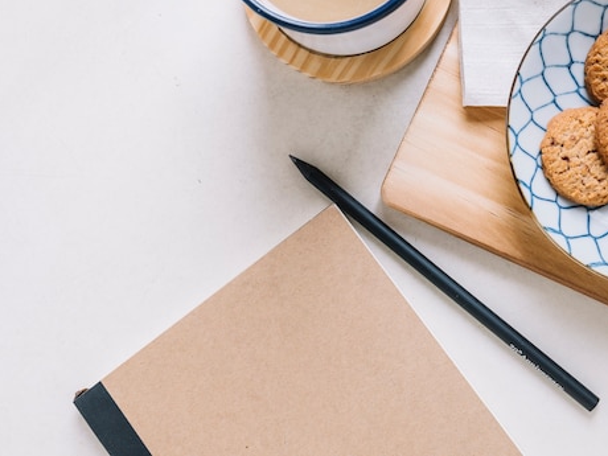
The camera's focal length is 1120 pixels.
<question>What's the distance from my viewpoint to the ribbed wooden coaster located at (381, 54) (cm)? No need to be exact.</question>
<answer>50</answer>
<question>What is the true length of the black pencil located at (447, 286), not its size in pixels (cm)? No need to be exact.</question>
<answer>18</answer>
